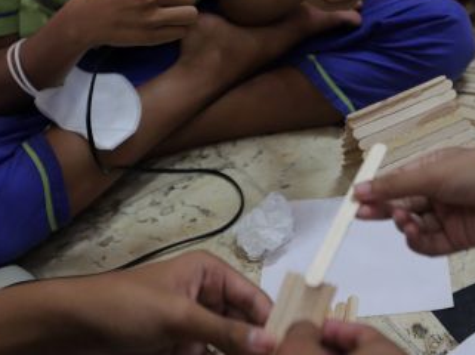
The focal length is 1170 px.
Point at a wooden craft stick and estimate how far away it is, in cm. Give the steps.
Position in the image: (344, 218)
Opposite edges: (310, 286), (381, 144)
Span in pixels = sqrt((381 - 310)^2 + (286 - 144)^2) = 159 px
Physical span ≈ 10.9 cm
Depth = focal length * physical span / span in pixels = 1170 * 10.9 / 159 = 80.2 cm
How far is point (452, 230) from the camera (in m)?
0.822
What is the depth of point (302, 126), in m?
1.177
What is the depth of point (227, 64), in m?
1.152
